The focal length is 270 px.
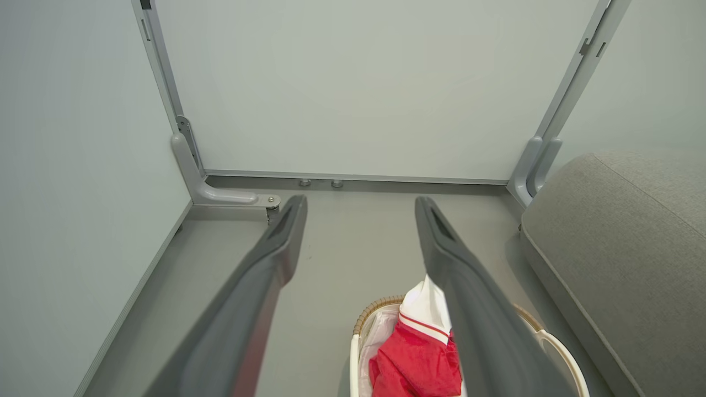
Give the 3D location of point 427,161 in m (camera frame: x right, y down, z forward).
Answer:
(0.217, -0.083, 0.791)

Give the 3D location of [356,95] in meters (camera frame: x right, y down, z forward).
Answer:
(0.008, -0.231, 0.660)

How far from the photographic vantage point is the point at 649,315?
360 millimetres

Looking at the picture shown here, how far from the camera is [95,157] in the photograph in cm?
36.2

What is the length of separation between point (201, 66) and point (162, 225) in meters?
0.358

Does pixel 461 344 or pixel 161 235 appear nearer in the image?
pixel 461 344

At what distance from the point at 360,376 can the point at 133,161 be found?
1.664 feet

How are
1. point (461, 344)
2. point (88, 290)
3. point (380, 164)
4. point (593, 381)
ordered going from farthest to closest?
point (380, 164), point (593, 381), point (88, 290), point (461, 344)

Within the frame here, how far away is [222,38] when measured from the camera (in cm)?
56.2

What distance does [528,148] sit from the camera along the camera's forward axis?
2.554ft

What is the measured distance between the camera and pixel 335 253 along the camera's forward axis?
664 mm

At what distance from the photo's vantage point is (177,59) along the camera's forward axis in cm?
57.9

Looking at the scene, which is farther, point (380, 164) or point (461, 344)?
point (380, 164)

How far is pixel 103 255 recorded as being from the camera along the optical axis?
0.383m

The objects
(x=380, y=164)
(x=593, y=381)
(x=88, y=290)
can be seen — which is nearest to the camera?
(x=88, y=290)

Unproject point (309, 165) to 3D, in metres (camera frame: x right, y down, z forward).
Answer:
(-0.125, -0.069, 0.769)

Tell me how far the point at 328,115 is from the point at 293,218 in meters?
0.630

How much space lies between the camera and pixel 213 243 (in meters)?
0.658

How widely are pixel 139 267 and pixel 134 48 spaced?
376mm

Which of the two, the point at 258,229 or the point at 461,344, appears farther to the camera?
the point at 258,229

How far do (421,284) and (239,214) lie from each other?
52.7 centimetres

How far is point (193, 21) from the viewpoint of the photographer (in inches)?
21.21

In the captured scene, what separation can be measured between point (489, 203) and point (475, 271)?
2.946ft
